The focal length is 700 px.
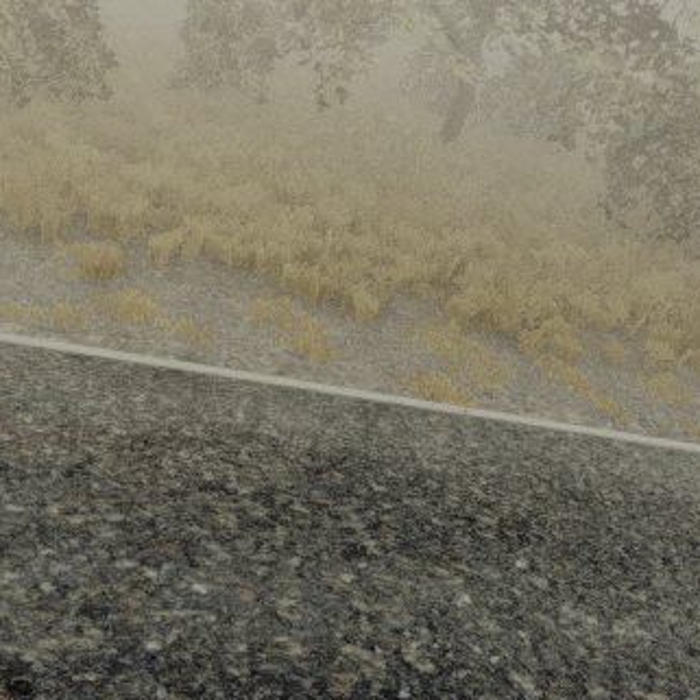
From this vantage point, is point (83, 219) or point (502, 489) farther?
point (83, 219)

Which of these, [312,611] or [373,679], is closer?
[373,679]

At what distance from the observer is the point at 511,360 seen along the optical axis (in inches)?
346

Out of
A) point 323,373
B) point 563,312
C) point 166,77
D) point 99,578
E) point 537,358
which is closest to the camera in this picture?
point 99,578

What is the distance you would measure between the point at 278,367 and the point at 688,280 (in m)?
9.83

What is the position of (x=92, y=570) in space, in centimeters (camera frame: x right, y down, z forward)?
(-152, 130, 393)

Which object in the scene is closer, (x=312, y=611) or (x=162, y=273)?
(x=312, y=611)

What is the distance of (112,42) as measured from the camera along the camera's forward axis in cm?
1847

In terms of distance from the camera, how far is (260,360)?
7.05 metres

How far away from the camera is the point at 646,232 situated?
15.6 meters

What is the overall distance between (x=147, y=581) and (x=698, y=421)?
716 centimetres

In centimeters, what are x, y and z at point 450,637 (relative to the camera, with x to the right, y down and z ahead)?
(59, 178, 434)

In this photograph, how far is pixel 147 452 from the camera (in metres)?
5.01

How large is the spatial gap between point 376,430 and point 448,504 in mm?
998

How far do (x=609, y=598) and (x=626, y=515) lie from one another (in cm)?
121

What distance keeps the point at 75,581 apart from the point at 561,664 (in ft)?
9.85

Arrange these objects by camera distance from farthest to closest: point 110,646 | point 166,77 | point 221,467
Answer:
1. point 166,77
2. point 221,467
3. point 110,646

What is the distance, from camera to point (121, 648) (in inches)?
140

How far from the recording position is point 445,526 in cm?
529

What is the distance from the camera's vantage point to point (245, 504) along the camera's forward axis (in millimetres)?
4827

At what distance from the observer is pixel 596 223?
14799 millimetres

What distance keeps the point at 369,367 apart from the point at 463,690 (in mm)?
4014

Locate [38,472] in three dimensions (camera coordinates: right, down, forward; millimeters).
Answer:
(-2116, 827, 4487)
